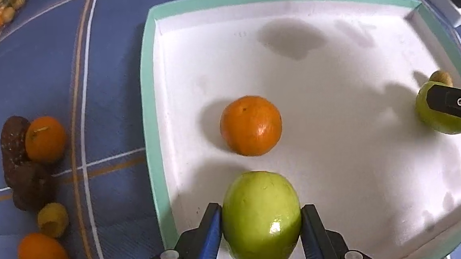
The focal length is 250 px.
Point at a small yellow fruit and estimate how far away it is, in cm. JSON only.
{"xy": [52, 216], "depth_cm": 11.0}
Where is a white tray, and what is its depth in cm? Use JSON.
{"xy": [342, 61], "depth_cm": 18.9}
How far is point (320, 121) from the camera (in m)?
0.167
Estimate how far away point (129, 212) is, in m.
0.136
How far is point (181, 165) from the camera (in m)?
0.147
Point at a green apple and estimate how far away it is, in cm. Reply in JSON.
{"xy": [261, 209], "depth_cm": 9.8}
